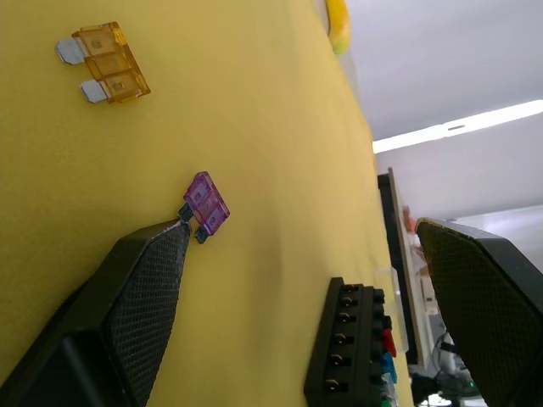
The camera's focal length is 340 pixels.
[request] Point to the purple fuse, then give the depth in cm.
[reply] x=208, y=204, 11 cm
